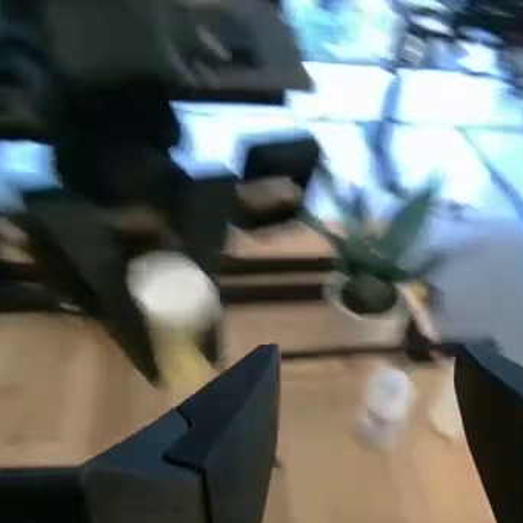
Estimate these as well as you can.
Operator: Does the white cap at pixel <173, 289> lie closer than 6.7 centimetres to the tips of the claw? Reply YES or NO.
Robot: NO
